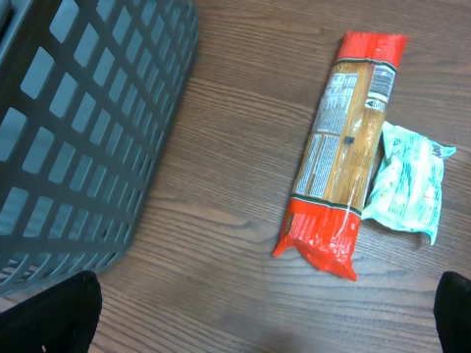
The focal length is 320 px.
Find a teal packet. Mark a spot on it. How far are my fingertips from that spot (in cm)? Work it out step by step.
Where the fingertips would meet: at (259, 290), depth ~ 9.5 cm
Teal packet: at (403, 206), depth ~ 33.4 cm
Forward = object depth - fingertip depth = 33.4 - 9.5 = 23.9 cm
Right of the fingertips ~ 14.9 cm
Down from the fingertips ~ -0.3 cm
Straight-line distance = sqrt(forward**2 + right**2 + down**2) = sqrt(23.9**2 + 14.9**2 + (-0.3)**2) = 28.2 cm
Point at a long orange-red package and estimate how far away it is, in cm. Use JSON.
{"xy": [323, 215], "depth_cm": 33.0}
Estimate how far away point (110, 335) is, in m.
0.346
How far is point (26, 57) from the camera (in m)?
0.148
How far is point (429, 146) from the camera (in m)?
0.352
